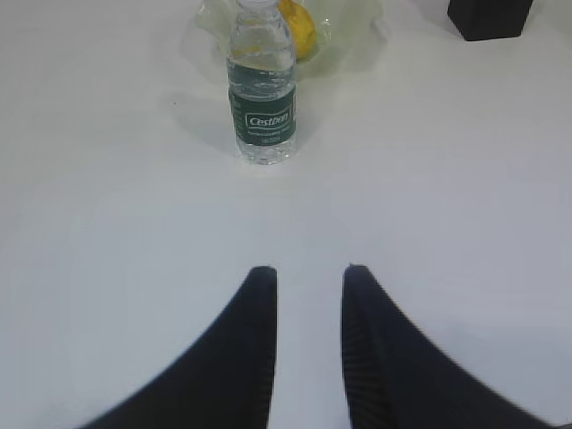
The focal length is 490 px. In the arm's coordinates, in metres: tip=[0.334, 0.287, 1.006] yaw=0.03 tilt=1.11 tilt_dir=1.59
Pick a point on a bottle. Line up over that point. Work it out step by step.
Bottle: pixel (262, 53)
Where the gripper would land: below the picture
Error right in the picture ≈ -0.032 m
Error up in the picture ≈ 0.277 m
Picture right, in the arm's axes = (cos(yaw), sin(yaw)) = (cos(0.03), sin(0.03)) = (1.000, 0.030)
Picture up, in the arm's axes = (-sin(yaw), cos(yaw)) = (-0.030, 1.000)
Move = error right · picture right + error up · picture up = -0.032 · (1.000, 0.030) + 0.277 · (-0.030, 1.000) = (-0.040, 0.276) m
Target = tip + move = (0.334, 0.287) + (-0.040, 0.276) = (0.294, 0.563) m
Distance to move = √((-0.040)² + 0.276²) = 0.279 m
Lined up to begin with (within 0.02 m)? 0.279 ≥ 0.02, so no
